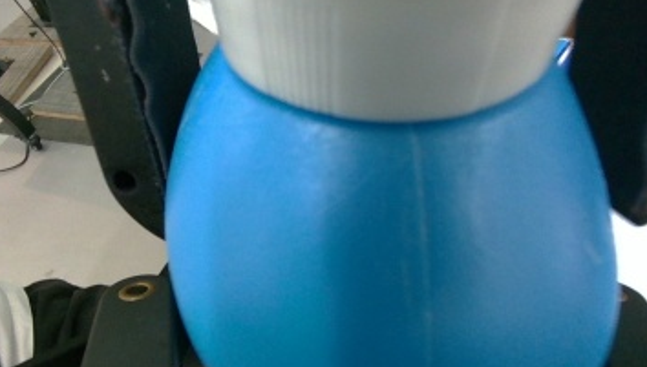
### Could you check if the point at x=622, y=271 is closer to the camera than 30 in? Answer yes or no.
Yes

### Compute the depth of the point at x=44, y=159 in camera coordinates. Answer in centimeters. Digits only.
131.5

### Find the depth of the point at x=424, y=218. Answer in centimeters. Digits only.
5.0

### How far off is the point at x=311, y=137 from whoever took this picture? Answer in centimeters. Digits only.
5.0

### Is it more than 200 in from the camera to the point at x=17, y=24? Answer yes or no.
No

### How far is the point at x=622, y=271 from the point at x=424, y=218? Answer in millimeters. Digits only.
381

